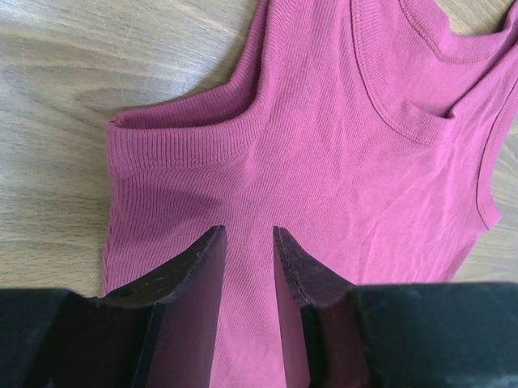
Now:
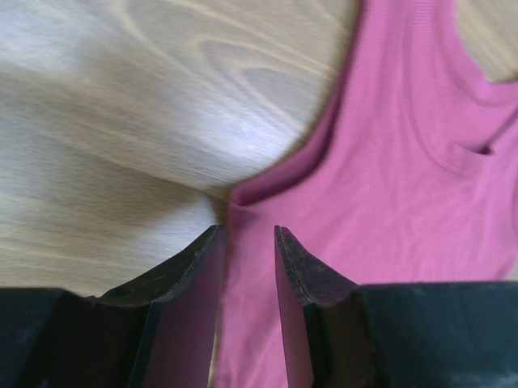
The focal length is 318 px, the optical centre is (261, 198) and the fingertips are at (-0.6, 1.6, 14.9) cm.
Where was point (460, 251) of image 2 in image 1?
[416, 230]
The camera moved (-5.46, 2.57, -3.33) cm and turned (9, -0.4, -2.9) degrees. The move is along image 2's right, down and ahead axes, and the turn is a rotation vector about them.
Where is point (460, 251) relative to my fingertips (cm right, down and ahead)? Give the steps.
Same point in image 1: (416, 230)
Lens distortion: small
With the camera's turn undone = (416, 230) rotated by (-9, 0.4, 2.9) degrees = (420, 290)
Disparity in x = 420 - 460 = -40 px
Pixels from centre = 420 - 261 = 159 px
Depth = (focal length · move right - pixels from centre · move ahead) / disparity = (318 · (-5.46) - 159 · (-3.33)) / (-40) = (-1736.28 - (-529.47)) / (-40) = -1206.81 / (-40) = 30.2 cm
Right of the camera ≈ 19.1 cm
Down from the camera ≈ 5.1 cm
From the fingertips = (right, down, depth) - fingertips = (19.1, 5.1, 30.2) - (-0.6, 1.6, 14.9) = (19.7, 3.5, 15.3) cm
Would the fingertips close on that exact spot? no
